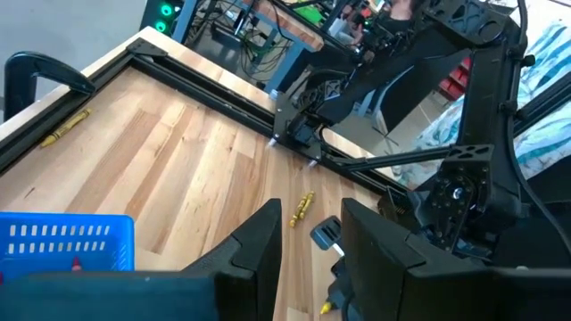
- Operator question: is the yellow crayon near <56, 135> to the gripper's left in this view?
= yes
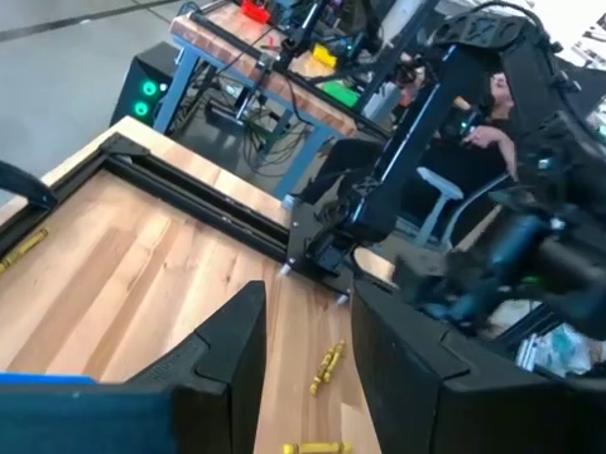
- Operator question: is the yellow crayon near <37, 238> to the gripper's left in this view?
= yes
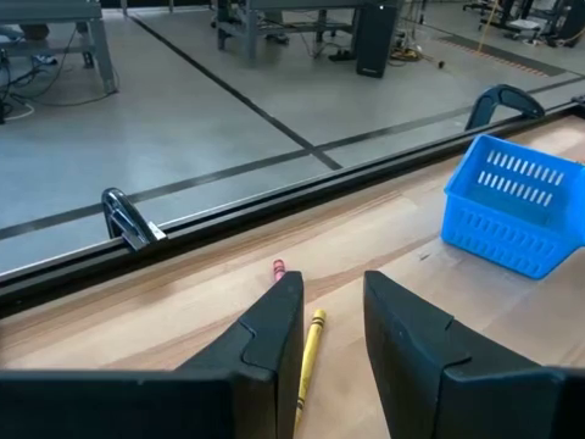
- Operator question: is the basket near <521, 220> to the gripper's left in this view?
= no
